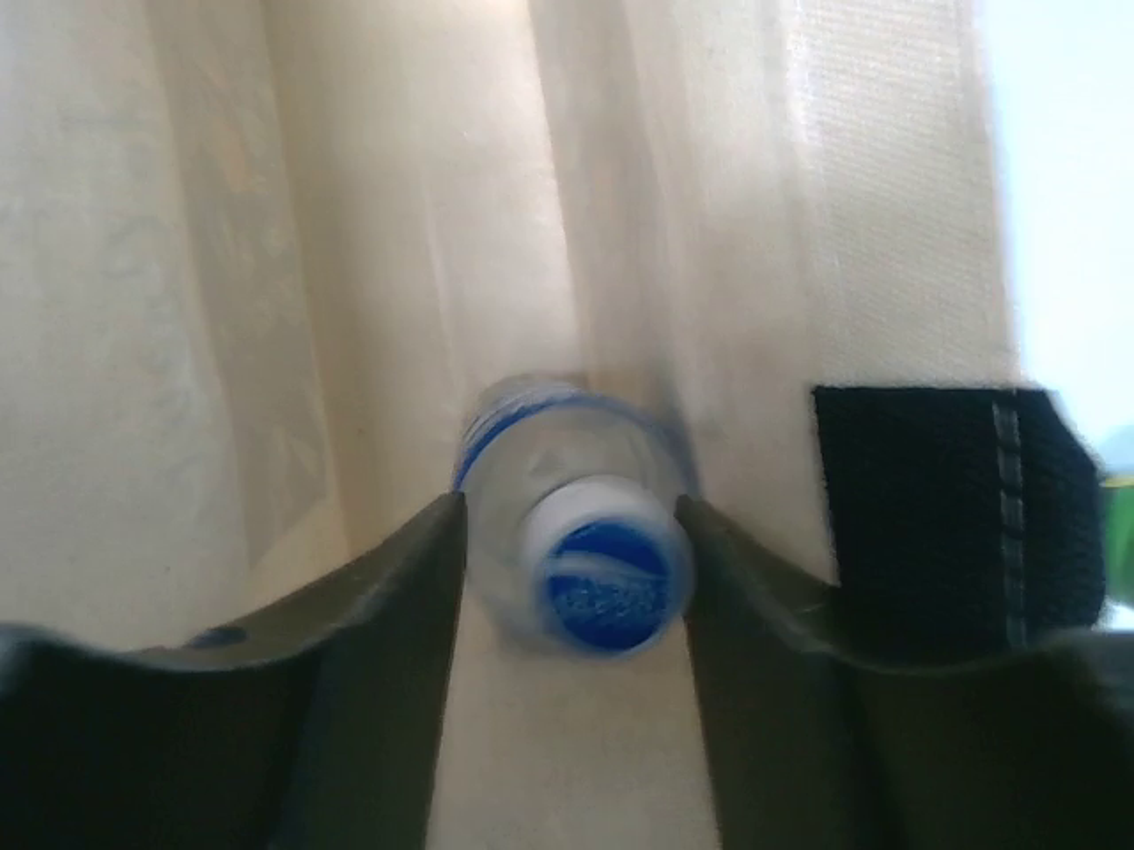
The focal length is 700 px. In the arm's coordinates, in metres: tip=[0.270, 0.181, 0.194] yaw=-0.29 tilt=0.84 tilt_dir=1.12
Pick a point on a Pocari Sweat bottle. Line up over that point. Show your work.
Pocari Sweat bottle: pixel (537, 548)
Spot straight below the gripper: (569, 508)
Gap right in the picture ~ -0.010 m
Gap up in the picture ~ -0.001 m
Picture right, in the arm's axes = (cos(yaw), sin(yaw)) = (cos(-0.29), sin(-0.29)) = (0.958, -0.286)
Picture up, in the arm's axes = (-sin(yaw), cos(yaw)) = (0.286, 0.958)
Move = gap right * picture right + gap up * picture up = -0.010 * (0.958, -0.286) + (-0.001) * (0.286, 0.958) = (-0.010, 0.002) m
Target = tip + move = (0.270, 0.181) + (-0.010, 0.002) = (0.260, 0.183) m
Length of the move = sqrt((-0.010)**2 + 0.002**2) = 0.010 m
Lined up before moving (within 0.02 m)? 0.010 < 0.02, so yes
